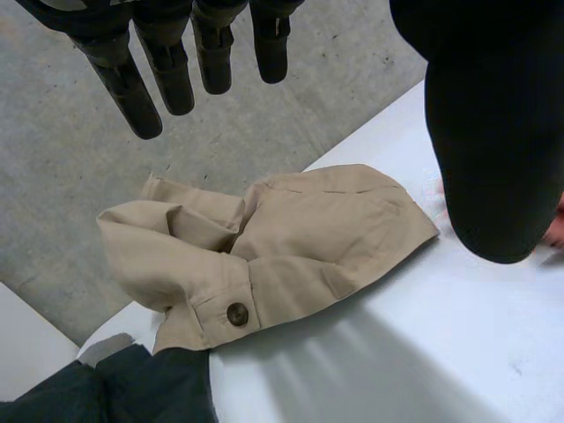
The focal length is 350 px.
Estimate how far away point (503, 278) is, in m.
0.218
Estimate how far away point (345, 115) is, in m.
0.674
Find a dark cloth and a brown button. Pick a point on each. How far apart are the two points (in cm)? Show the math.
Dark cloth: pixel (133, 391), depth ≈ 28.9 cm
Brown button: pixel (236, 314), depth ≈ 26.9 cm
Gap across the image ≈ 11.5 cm
Depth gap = 28.9 − 26.9 = 2.0 cm
Distance = √(gap across the image² + depth gap²) = √(11.5² + 2.0²) = 11.7 cm
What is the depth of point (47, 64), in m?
0.511
